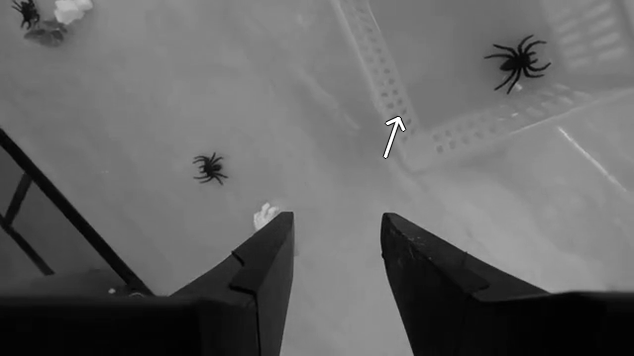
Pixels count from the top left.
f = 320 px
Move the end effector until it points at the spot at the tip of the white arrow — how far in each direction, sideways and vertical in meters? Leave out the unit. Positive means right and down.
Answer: [+0.037, -0.021]
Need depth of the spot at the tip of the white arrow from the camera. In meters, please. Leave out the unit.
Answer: 0.188
